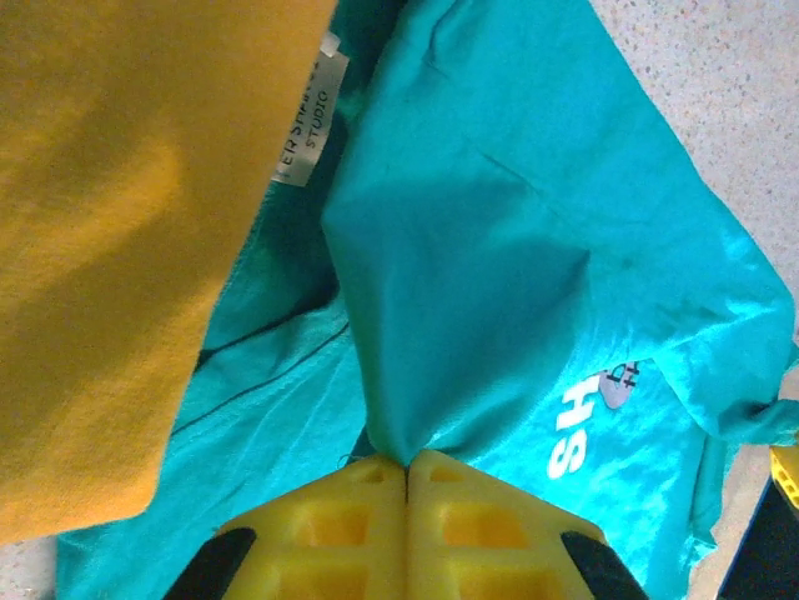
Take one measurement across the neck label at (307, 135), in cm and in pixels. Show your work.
Physical size ≈ 4.0 cm
Opposite edges: (290, 184), (339, 51)
Size in the image = √((339 − 290)² + (184 − 51)²) = 142 px
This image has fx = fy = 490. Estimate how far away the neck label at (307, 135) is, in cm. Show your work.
Distance = focal length × physical size ÷ size in the image = 490 × 4.0 ÷ 142 = 13.8 cm
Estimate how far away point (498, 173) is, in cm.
18.5
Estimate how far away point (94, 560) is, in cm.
13.5
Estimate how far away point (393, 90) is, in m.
0.145
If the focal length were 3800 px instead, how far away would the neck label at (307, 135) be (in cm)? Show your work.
Distance = focal length × physical size ÷ size in the image = 3800 × 4.0 ÷ 142 = 107.0 cm
